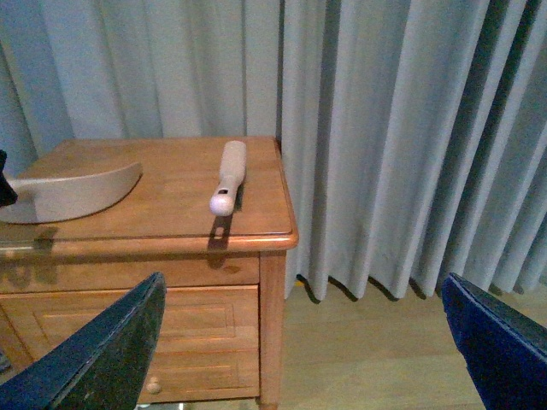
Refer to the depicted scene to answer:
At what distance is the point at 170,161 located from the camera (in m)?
0.671

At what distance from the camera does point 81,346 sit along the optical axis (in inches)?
2.72

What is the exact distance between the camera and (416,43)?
25.61 inches

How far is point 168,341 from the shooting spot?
55.7 centimetres

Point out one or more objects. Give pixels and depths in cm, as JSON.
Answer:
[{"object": "nightstand", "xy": [172, 214], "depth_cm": 49.9}]

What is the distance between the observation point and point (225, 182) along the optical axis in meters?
0.410

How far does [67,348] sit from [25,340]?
607 millimetres

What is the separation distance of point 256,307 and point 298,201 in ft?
1.271

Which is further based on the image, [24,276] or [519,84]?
[519,84]

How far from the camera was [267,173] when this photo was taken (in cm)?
62.7

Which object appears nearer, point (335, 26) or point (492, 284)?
point (335, 26)

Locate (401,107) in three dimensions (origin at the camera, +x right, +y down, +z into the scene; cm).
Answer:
(27.1, -21.5, 71.7)

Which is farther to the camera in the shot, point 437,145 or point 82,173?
point 437,145

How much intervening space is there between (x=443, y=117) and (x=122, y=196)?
0.669m

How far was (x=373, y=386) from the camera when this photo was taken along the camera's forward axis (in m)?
0.811

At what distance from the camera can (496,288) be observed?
3.570 ft

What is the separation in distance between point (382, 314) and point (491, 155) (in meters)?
0.526

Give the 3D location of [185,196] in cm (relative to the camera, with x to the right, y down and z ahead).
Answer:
(-14.1, -1.9, 54.8)
